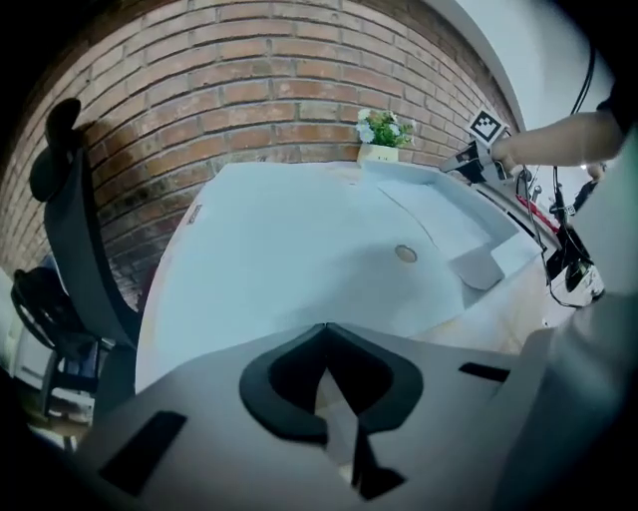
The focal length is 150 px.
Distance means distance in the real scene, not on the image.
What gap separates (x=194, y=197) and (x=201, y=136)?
0.170m

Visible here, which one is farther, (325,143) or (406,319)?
(325,143)

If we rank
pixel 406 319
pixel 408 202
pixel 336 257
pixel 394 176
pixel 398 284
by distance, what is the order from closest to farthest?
pixel 406 319, pixel 398 284, pixel 336 257, pixel 408 202, pixel 394 176

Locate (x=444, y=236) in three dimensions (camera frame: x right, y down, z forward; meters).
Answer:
(0.192, -0.027, 0.197)

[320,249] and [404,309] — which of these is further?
[320,249]

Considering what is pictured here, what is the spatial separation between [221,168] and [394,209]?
43.5 centimetres

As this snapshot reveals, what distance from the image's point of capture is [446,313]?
4.63 inches

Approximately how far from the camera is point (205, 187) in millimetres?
332

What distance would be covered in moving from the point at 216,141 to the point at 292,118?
0.204 metres

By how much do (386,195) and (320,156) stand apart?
0.871 ft

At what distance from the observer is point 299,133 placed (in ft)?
1.150

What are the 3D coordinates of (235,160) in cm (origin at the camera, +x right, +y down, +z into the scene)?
(-23.0, -25.1, 33.7)

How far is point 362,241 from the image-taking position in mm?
186

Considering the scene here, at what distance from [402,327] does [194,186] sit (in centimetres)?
53.7

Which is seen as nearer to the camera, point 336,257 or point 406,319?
point 406,319

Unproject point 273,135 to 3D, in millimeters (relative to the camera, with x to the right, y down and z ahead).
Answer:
(-126, -314, 331)

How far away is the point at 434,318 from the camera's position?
4.57 inches

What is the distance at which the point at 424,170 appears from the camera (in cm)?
30.3

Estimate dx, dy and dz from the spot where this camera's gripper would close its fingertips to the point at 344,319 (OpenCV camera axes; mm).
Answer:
(13, 7, 20)

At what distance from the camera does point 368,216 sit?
0.733 ft

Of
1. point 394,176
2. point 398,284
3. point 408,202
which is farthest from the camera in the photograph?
point 394,176

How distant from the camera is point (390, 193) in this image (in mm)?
281

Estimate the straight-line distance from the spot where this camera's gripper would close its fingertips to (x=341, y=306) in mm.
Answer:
30

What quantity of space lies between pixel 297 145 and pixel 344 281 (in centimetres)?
41.2

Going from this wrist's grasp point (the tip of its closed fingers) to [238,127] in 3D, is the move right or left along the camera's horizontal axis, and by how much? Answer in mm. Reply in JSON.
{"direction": "left", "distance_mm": 214}

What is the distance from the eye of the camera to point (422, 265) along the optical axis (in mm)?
158
